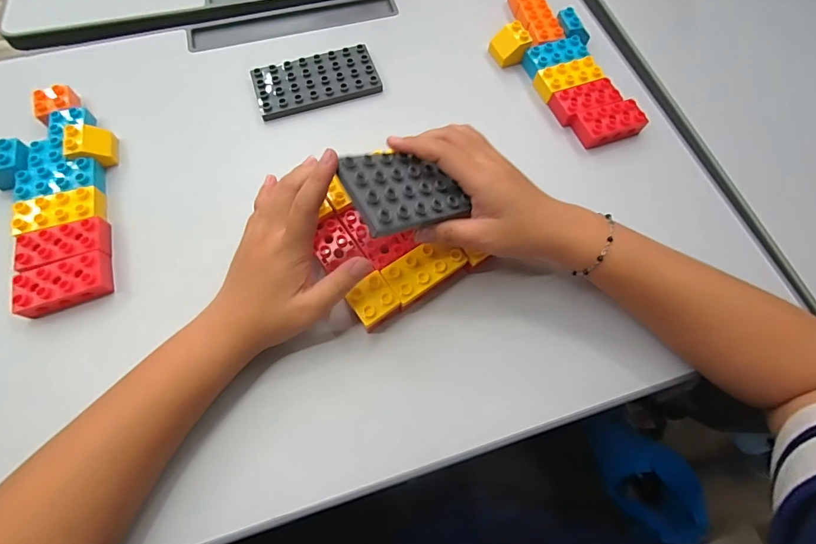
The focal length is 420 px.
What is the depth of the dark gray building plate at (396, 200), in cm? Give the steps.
Opposite edges: (347, 194), (467, 195)
Actual size ≈ 8.5 cm
Apparent size = sqrt((467 - 347)^2 + (195 - 194)^2) = 120 px
Distance = focal length * actual size / apparent size = 420 * 8.5 / 120 = 29.8 cm
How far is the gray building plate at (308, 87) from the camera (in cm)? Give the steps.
Opposite edges: (256, 96), (375, 66)
Actual size ≈ 13.0 cm
Apparent size = sqrt((375 - 256)^2 + (96 - 66)^2) = 123 px
Distance = focal length * actual size / apparent size = 420 * 13.0 / 123 = 44.4 cm
